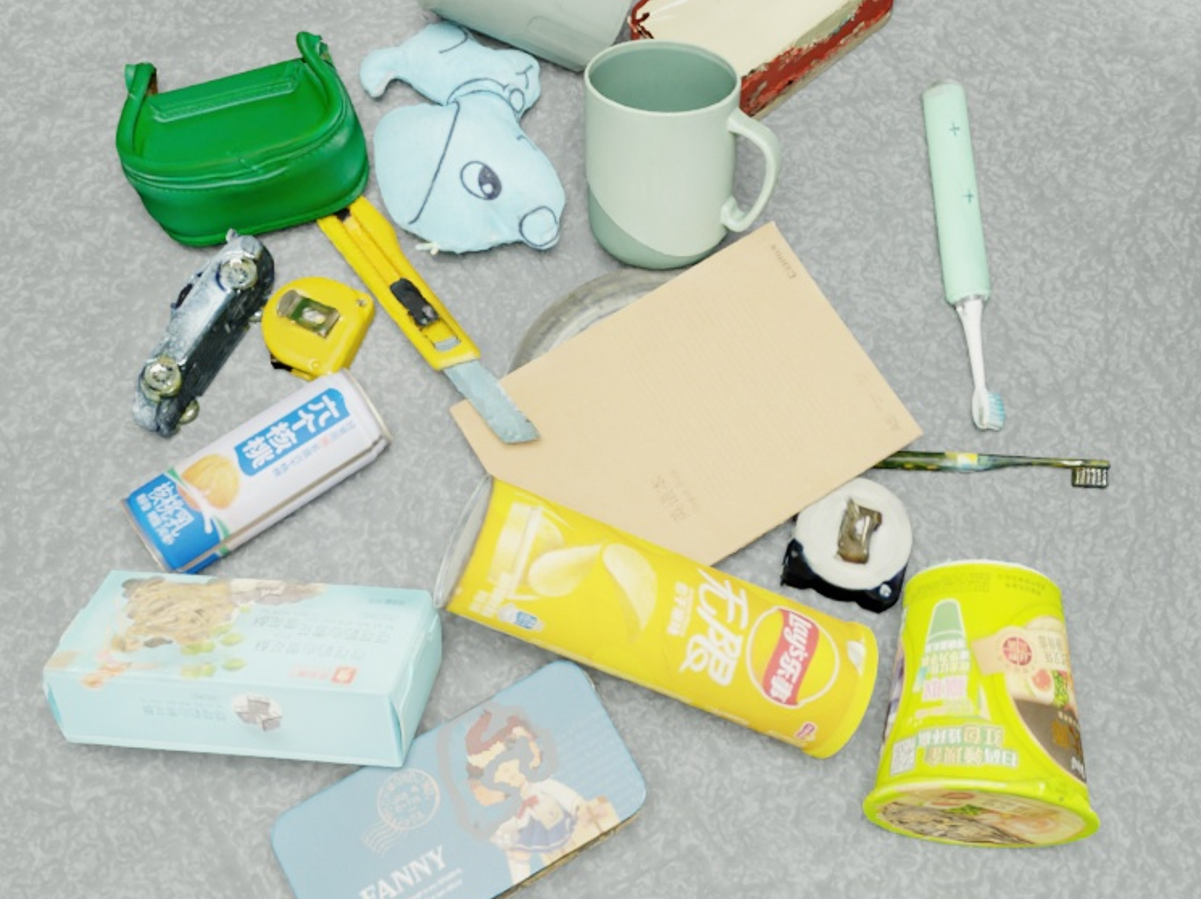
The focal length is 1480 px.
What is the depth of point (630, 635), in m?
0.693
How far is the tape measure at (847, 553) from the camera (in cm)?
79.8
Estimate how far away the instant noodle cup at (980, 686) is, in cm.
74.1
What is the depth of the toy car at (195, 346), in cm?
80.5
